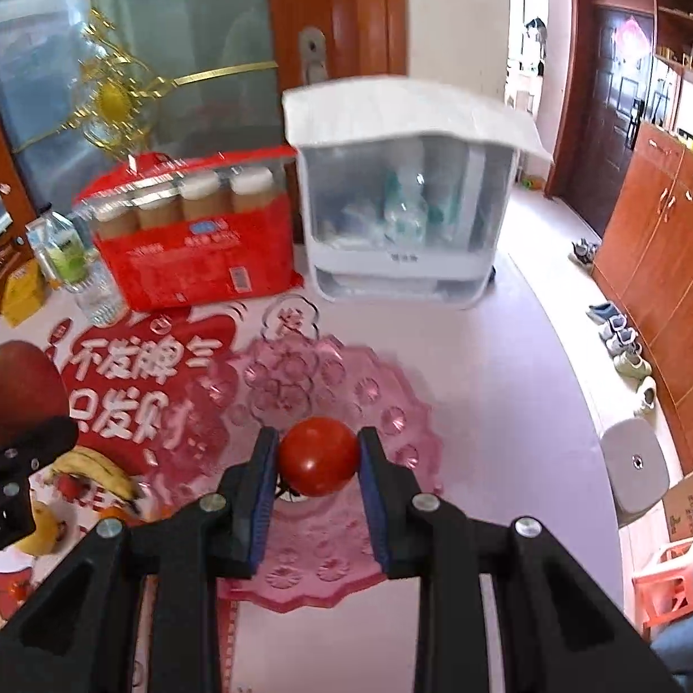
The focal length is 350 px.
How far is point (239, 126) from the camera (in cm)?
47.7
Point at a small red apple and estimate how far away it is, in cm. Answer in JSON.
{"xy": [37, 392], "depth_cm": 12.5}
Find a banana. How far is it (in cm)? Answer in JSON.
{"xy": [81, 461], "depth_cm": 32.5}
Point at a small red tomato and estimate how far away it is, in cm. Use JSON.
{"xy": [320, 451], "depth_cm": 10.2}
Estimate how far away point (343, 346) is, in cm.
36.9
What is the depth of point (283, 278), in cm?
50.8
